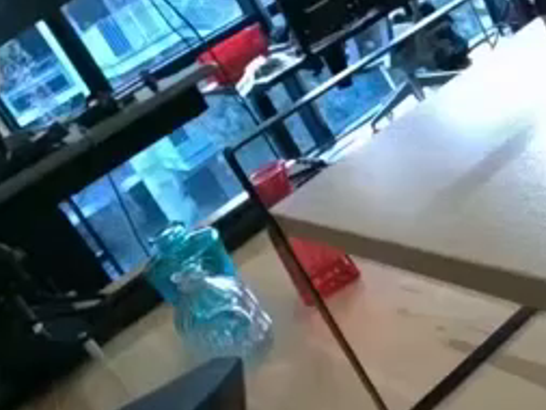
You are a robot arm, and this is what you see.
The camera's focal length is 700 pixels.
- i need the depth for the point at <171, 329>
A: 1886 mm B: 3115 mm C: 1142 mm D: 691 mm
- D
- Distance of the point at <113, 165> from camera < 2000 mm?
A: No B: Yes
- B
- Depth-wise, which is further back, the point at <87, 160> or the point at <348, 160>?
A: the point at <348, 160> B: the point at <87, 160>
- B
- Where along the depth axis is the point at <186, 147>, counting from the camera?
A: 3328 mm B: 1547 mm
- A
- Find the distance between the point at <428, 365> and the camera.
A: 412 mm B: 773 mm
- A
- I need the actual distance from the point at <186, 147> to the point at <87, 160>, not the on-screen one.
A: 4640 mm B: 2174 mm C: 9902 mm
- B
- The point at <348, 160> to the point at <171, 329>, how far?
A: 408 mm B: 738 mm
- A
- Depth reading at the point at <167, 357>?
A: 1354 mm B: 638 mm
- B
